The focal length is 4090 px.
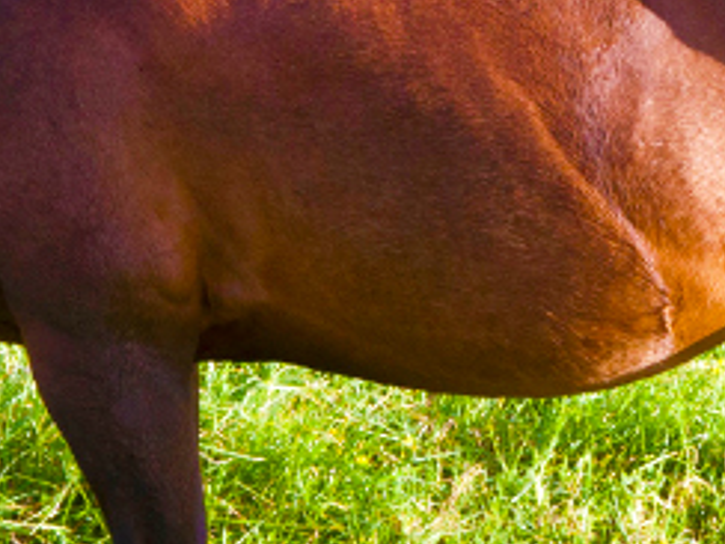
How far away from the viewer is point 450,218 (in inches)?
232

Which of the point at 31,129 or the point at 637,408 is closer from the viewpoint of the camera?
the point at 31,129

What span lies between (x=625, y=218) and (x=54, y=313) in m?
0.85

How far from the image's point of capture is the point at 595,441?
869cm

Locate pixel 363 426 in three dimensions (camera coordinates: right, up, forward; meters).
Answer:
(0.00, -0.33, 8.77)

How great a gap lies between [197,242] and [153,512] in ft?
1.60

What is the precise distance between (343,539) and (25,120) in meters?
2.67

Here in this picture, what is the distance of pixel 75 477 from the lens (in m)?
8.56

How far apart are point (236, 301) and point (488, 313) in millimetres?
392

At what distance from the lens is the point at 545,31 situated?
580cm

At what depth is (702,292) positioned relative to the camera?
602 cm

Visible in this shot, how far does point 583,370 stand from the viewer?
6.22 meters

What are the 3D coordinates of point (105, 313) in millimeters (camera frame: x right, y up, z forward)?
(-377, -61, 6020)

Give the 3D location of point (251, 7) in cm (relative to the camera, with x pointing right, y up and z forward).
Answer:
(-16, 38, 587)

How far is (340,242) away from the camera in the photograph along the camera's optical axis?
19.5 feet

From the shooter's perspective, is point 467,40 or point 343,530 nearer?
point 467,40

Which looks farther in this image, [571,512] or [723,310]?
[571,512]

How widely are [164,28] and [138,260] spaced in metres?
0.34

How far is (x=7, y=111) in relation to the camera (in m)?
5.87

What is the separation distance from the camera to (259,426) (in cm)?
861

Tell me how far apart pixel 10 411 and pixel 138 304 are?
106 inches
